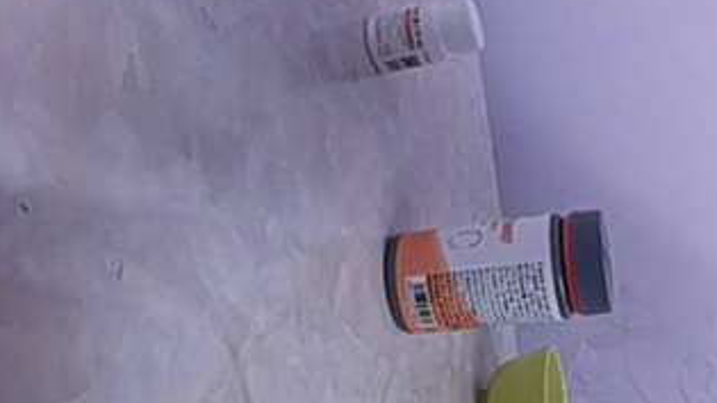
max dimension of the smaller white bottle located at x=419, y=35 (m) = 0.061
Distance (the smaller white bottle located at x=419, y=35, the lime-green bowl located at x=526, y=401) (m) = 0.248
farther from viewpoint the lime-green bowl located at x=526, y=401 vs the smaller white bottle located at x=419, y=35 = lime-green bowl
